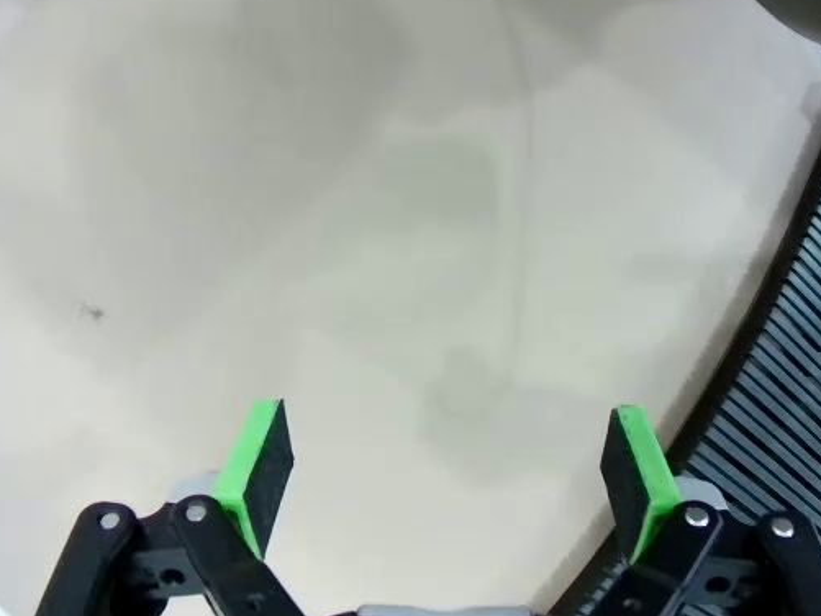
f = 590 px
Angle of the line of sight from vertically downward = 6°
